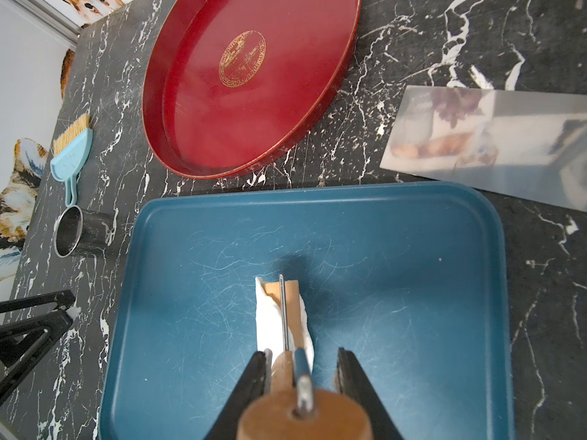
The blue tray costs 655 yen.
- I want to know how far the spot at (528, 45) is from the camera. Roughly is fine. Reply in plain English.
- Roughly 17 cm.
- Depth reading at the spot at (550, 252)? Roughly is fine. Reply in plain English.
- Maybe 14 cm.
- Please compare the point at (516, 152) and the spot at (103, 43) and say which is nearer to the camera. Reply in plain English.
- Going with the point at (516, 152).
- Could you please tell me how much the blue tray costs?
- 655 yen
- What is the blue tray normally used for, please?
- It is normally used for holding or carrying things.
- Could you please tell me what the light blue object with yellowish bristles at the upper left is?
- A small brush
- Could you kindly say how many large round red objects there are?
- One
